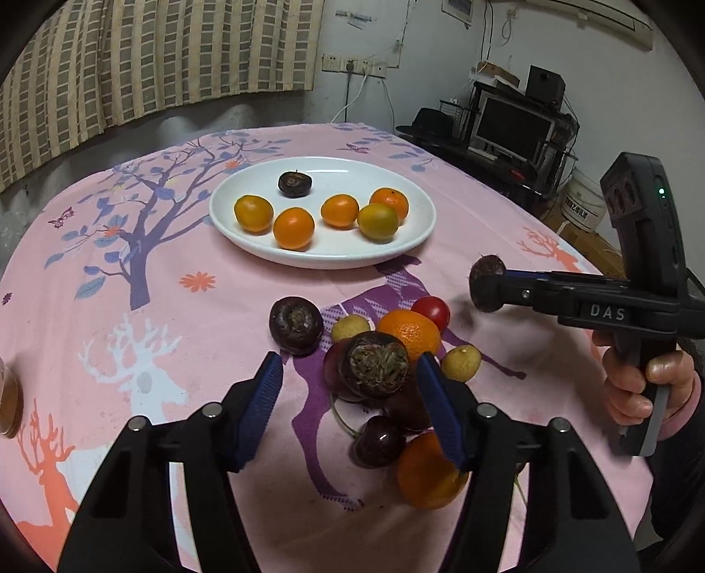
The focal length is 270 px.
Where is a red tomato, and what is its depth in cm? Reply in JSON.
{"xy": [432, 307], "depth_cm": 19.1}
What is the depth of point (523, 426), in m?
0.068
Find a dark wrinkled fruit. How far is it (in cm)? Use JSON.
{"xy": [294, 317], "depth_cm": 17.3}
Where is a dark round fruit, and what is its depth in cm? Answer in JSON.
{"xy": [380, 442], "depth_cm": 12.3}
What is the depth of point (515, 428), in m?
0.067
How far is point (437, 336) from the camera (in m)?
0.164
